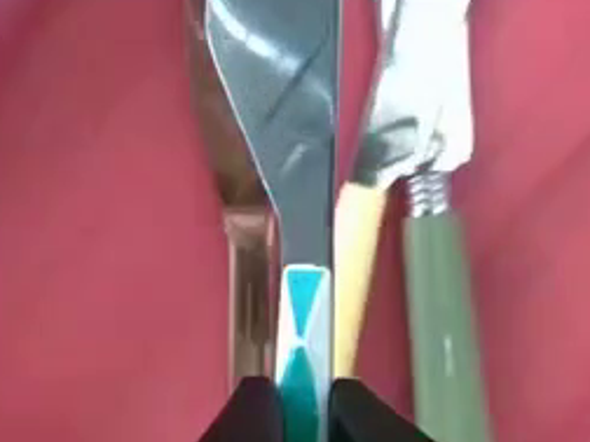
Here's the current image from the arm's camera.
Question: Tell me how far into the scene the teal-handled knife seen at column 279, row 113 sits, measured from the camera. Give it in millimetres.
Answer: 110 mm

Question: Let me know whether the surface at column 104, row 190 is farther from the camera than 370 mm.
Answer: nope

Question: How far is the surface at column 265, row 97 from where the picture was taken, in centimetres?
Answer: 11.0 cm

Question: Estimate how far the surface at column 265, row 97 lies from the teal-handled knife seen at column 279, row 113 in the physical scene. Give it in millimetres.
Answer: 3 mm

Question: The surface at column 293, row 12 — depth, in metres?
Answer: 0.107 m

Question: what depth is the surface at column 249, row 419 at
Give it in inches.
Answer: 3.5 in

